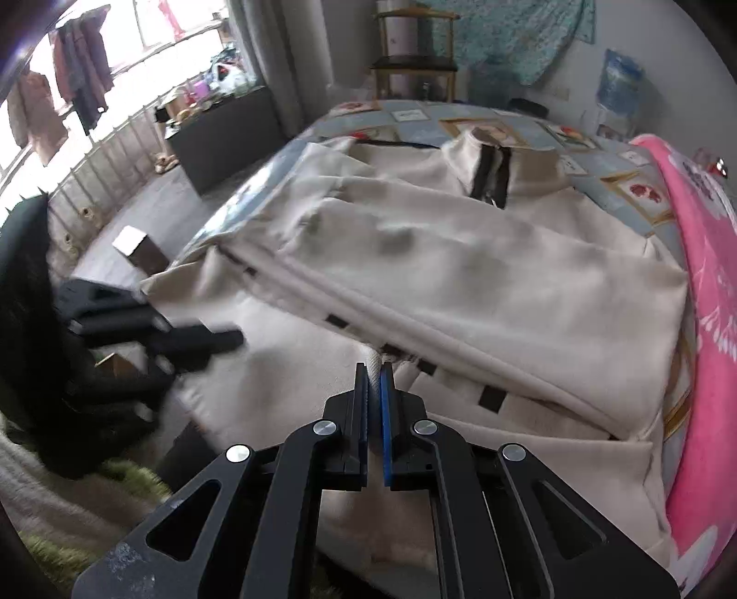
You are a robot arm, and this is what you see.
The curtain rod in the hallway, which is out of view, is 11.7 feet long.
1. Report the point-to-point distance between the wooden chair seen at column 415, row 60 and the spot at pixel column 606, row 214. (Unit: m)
~1.295 m
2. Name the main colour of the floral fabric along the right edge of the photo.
The floral fabric is mainly pink.
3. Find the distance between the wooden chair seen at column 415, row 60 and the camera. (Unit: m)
About 0.977 m from the camera.
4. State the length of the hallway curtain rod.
11.7 feet
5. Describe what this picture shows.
Black gripper jaws hold part of a pale garment spread over a patterned surface in a room with a chair, a water bottle and clothes hanging by a bright window.
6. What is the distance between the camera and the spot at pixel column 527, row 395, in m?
It's 0.152 m away.
